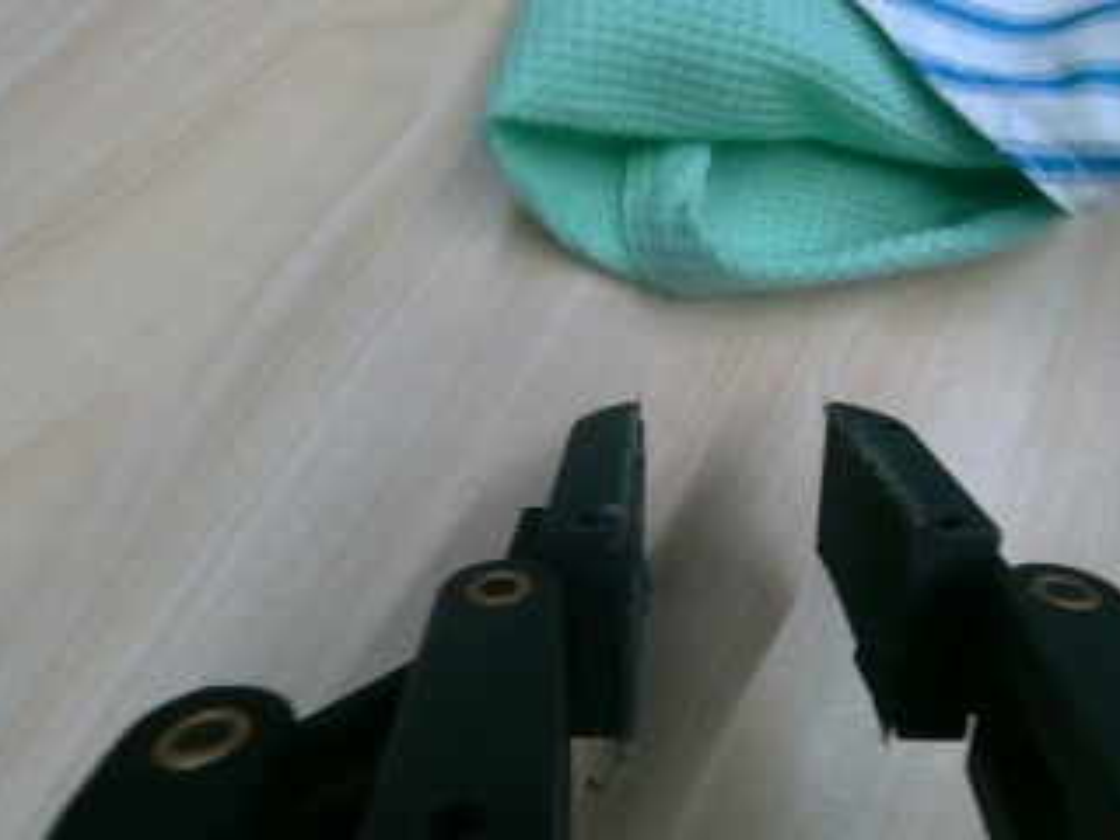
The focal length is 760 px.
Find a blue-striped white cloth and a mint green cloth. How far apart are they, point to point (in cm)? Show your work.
Blue-striped white cloth: at (1104, 85), depth ≈ 12.4 cm
Mint green cloth: at (733, 152), depth ≈ 13.4 cm
Gap across the image ≈ 6.1 cm
Depth gap = 13.4 − 12.4 = 1.0 cm
Straight-line distance = √(gap across the image² + depth gap²) = √(6.1² + 1.0²) = 6.2 cm
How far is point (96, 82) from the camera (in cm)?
13.3
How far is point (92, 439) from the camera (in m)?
0.113
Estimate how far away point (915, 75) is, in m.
0.124
